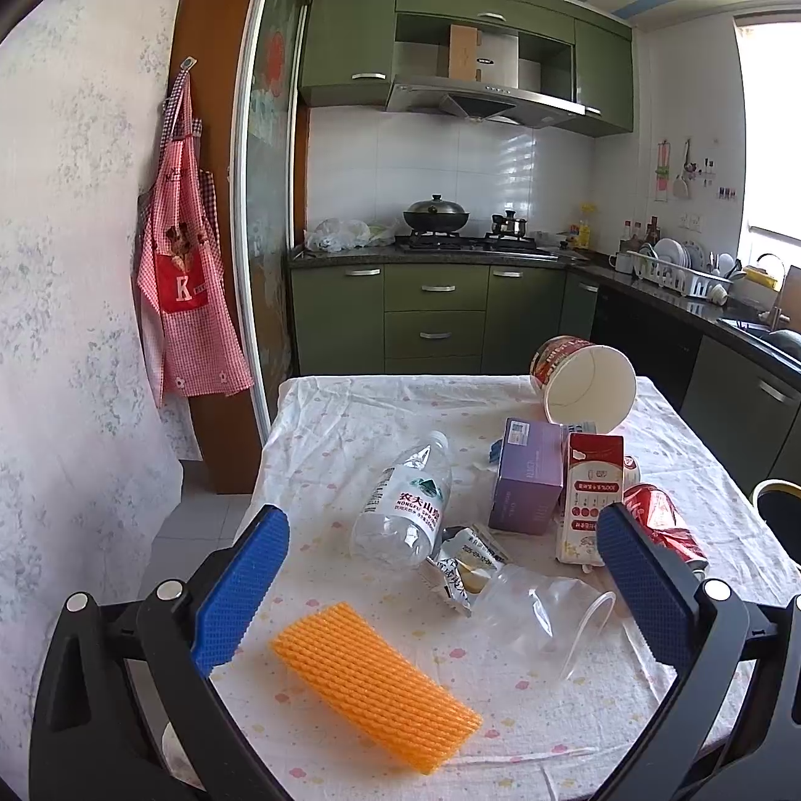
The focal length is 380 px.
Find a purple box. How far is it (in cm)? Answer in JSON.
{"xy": [532, 460], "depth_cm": 31.3}
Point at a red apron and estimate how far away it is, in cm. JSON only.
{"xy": [193, 357], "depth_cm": 91.4}
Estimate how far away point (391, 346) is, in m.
1.694
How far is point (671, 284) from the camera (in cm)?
129.2
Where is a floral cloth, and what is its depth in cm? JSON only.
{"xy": [326, 415], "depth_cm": 50.6}
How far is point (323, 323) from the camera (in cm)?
158.5
